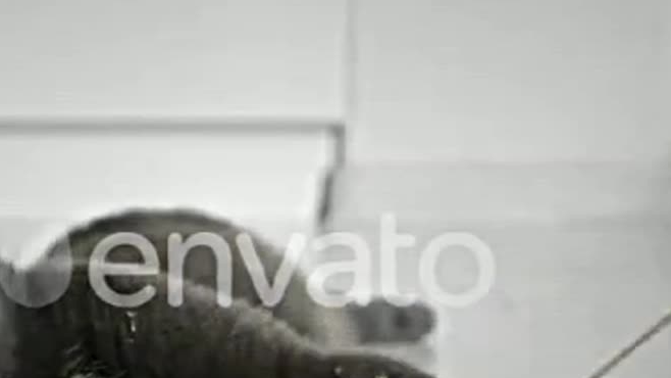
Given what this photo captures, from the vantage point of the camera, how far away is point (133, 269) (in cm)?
114

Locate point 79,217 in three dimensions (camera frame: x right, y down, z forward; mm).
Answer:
(-369, 40, 2563)

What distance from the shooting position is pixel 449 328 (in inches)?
72.7

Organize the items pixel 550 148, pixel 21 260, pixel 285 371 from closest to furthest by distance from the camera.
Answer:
pixel 285 371 < pixel 21 260 < pixel 550 148

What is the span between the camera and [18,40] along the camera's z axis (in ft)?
8.76

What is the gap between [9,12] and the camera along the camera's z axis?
266 cm

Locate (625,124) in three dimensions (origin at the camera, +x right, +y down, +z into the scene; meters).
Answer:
(0.35, -0.08, 2.21)

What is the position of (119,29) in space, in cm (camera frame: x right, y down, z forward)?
(-33, -24, 271)

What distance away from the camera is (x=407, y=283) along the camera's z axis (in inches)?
81.5

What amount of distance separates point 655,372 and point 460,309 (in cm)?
48

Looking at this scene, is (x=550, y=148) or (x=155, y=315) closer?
(x=155, y=315)

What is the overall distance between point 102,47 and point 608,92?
0.93m

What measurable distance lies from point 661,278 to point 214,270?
0.98 meters

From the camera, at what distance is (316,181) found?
111 inches

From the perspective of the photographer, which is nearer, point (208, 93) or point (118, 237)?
point (118, 237)

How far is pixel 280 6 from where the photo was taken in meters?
2.65

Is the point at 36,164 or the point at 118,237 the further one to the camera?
the point at 36,164

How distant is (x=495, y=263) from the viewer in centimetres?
240

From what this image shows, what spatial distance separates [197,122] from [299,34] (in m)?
0.25

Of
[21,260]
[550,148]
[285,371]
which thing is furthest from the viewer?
[550,148]

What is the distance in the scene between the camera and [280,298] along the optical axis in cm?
127

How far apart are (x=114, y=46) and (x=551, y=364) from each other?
1.28 meters

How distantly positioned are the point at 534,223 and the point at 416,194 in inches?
7.2
